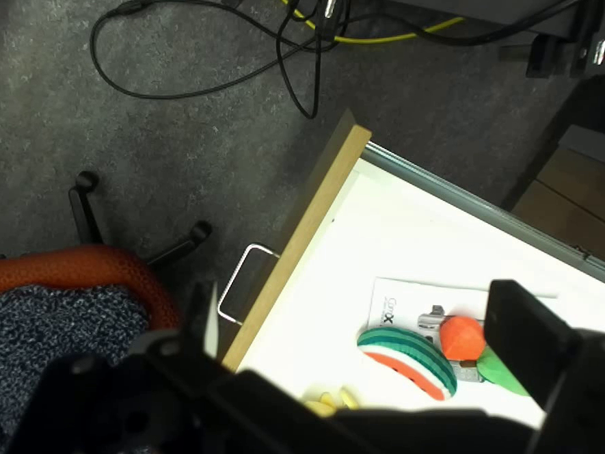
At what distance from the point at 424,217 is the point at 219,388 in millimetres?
526

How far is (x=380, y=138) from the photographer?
1277mm

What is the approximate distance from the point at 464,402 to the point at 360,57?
0.835m

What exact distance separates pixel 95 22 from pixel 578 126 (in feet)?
3.699

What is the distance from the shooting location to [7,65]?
1.283 meters

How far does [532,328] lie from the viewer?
141mm

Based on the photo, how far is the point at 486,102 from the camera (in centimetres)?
123.8

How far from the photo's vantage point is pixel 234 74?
4.105 feet

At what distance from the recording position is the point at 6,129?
1344 millimetres

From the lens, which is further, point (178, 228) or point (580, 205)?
point (178, 228)

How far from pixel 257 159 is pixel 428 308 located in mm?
787

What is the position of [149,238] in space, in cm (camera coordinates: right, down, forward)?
(-44.3, 3.5, 141.4)

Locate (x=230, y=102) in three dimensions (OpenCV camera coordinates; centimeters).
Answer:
(-18.6, -31.9, 127.4)

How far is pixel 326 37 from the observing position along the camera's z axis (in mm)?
1192

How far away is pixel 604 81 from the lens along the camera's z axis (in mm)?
1071

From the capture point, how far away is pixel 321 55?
1221 millimetres

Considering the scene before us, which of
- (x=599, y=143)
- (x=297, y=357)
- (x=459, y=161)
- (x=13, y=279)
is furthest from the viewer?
(x=459, y=161)

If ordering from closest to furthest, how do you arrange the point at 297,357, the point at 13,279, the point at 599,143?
1. the point at 297,357
2. the point at 13,279
3. the point at 599,143

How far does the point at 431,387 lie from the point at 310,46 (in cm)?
87.6

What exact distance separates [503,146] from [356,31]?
1.475 ft

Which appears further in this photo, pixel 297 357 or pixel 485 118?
pixel 485 118

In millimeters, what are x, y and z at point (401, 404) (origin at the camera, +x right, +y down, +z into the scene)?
(130, 236, 681)

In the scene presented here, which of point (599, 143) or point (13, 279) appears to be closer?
point (13, 279)
